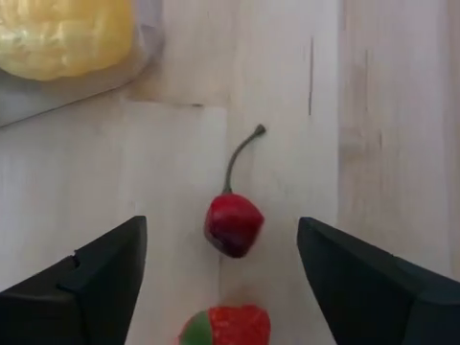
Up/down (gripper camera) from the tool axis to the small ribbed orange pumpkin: Up.
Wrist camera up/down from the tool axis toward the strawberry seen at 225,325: Down.
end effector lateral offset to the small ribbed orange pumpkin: Left by 54 mm.
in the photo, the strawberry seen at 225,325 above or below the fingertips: Below.
